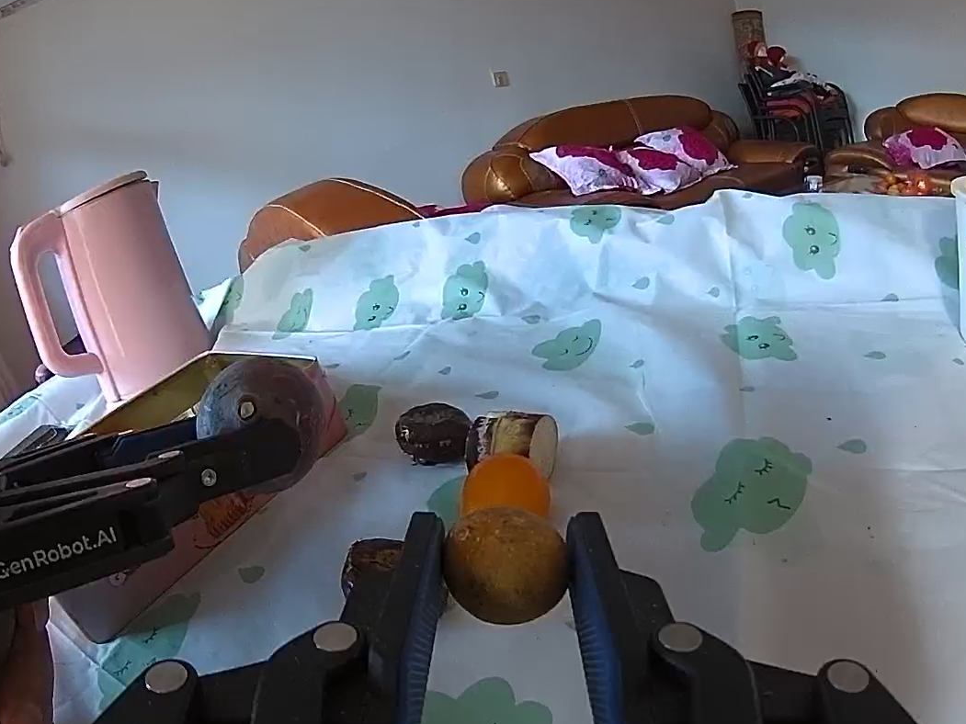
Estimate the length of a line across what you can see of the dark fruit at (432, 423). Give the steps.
Real size ≈ 3.2 cm
Edges: (432, 402), (432, 464)
Size in pixels = 464 - 402 = 62 px
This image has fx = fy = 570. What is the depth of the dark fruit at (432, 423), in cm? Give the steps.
Depth = focal length · real size / size in pixels = 570 · 3.2 / 62 = 29.4 cm
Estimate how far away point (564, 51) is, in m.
2.974
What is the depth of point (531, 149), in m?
2.719
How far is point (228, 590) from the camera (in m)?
0.220
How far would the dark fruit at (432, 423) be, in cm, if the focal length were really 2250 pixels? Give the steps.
Depth = focal length · real size / size in pixels = 2250 · 3.2 / 62 = 116.1 cm
